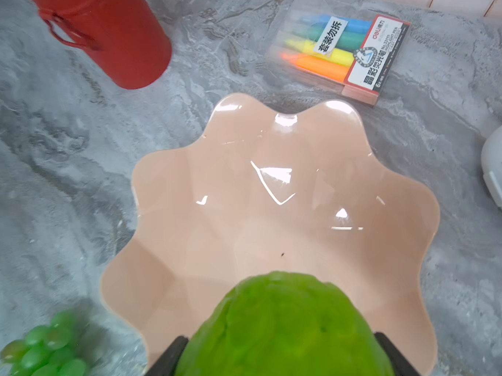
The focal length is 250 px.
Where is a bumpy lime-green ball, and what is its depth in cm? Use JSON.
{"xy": [286, 366], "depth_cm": 6.1}
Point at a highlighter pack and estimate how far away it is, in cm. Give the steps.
Position in the image: (337, 43)
Opposite edges: (285, 19), (391, 65)
Apparent size = sqrt((391 - 285)^2 + (65 - 19)^2) = 116 px
Physical size ≈ 13.3 cm
Distance from the camera = focal length * physical size / apparent size = 250 * 13.3 / 116 = 28.7 cm
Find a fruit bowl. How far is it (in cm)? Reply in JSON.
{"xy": [278, 195], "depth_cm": 25.0}
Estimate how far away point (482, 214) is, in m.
0.23
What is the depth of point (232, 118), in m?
0.23
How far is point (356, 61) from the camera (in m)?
0.27
